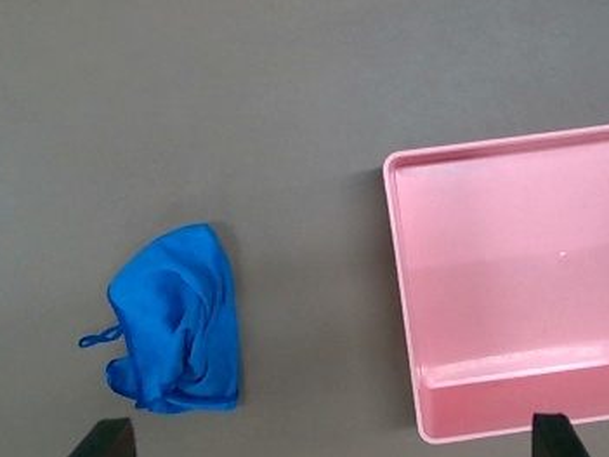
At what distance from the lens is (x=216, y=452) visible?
693mm

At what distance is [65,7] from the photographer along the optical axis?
65.8 cm

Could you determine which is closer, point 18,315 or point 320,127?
point 320,127

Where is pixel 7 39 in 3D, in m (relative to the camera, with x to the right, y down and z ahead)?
(-0.284, -0.183, 0.667)

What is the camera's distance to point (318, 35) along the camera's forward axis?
63.2cm

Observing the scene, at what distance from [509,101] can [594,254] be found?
0.168 meters

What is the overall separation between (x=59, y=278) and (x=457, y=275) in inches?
15.28

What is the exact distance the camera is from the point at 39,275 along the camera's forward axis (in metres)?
0.692

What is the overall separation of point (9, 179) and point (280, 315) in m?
0.294

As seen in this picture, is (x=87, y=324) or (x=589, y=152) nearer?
(x=589, y=152)

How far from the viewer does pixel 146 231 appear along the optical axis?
0.676 meters

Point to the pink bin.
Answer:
(410, 301)

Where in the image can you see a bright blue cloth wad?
(176,320)

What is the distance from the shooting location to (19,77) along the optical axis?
67.0 cm

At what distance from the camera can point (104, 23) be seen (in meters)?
0.655

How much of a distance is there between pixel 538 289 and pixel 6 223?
52.2cm

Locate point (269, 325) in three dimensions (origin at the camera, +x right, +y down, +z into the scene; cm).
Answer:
(-3.2, 9.4, 67.2)

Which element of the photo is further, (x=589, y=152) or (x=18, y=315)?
(x=18, y=315)

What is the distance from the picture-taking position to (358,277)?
0.654 meters
